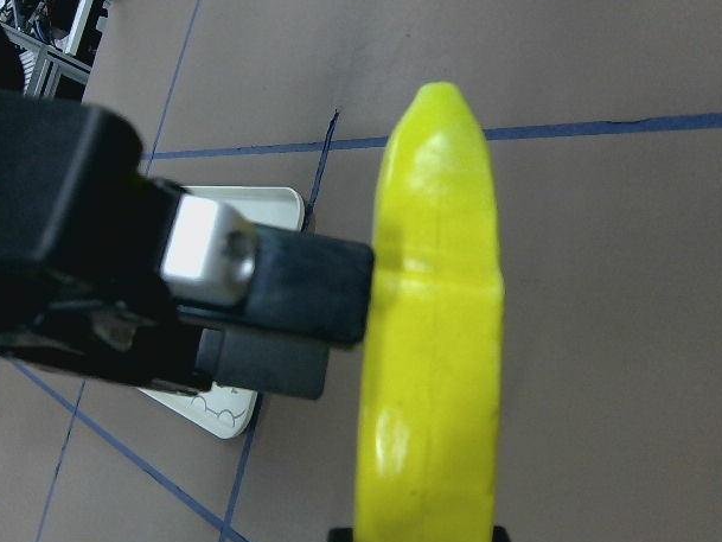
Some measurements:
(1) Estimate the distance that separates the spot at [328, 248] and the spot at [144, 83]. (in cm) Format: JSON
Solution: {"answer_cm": 94.8}
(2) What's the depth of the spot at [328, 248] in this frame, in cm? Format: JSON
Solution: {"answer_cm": 12.6}
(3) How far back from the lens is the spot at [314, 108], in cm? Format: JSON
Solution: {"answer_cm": 60.6}
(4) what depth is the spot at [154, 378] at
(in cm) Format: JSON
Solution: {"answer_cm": 18.4}
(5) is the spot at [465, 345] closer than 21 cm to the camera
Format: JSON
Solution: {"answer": true}
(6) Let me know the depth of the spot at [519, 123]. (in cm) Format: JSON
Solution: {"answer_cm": 42.5}
